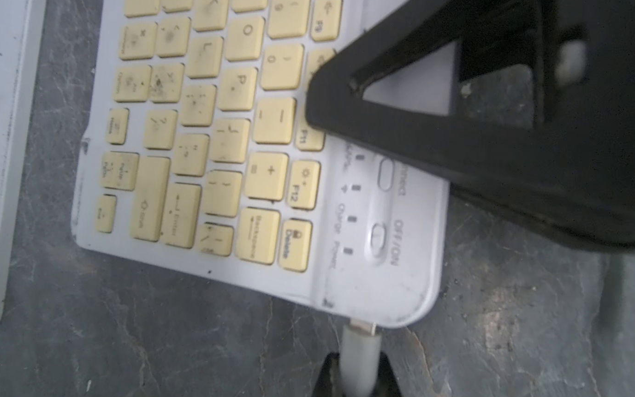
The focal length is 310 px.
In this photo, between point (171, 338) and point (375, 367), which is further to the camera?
point (171, 338)

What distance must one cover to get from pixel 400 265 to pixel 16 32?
7.40 inches

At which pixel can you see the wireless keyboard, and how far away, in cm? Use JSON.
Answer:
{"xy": [224, 110], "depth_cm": 10.9}

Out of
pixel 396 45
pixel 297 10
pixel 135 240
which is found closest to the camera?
pixel 396 45

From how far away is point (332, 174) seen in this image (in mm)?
87

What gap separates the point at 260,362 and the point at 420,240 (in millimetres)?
112

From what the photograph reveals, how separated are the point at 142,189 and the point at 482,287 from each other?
0.479 ft

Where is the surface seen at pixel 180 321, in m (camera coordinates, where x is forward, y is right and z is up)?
(0.156, -0.062, -0.053)

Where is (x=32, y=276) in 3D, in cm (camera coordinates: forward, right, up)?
(16.4, -13.1, -3.4)

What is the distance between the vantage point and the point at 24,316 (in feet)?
0.544

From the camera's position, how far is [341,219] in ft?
0.276

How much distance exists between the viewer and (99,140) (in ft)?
0.449

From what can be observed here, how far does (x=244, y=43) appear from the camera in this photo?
0.351 ft

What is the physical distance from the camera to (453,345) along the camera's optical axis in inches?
5.46

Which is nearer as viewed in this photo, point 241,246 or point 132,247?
point 241,246

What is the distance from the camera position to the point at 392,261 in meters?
0.076

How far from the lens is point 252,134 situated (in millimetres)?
102

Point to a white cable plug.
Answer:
(361, 363)

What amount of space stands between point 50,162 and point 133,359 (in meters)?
0.094
